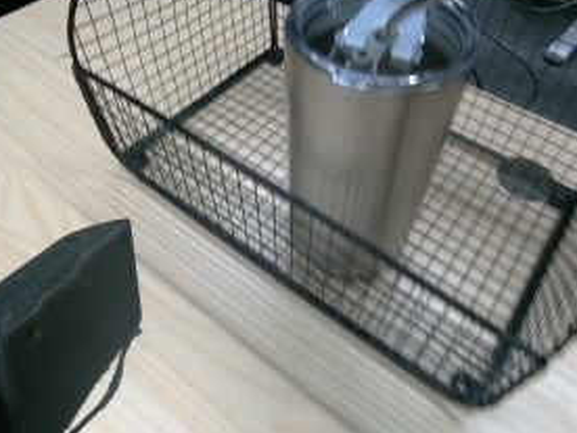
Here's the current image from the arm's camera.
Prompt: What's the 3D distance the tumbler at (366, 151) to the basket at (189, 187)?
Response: ~181 mm.

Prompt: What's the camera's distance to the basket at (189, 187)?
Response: ~362 mm.

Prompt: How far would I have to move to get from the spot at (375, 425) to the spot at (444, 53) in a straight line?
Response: ~211 mm.

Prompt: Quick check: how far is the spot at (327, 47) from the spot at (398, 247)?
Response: ~139 mm.

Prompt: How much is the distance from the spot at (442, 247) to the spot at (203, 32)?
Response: ~344 mm.

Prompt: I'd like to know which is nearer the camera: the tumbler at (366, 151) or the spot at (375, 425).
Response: The tumbler at (366, 151).

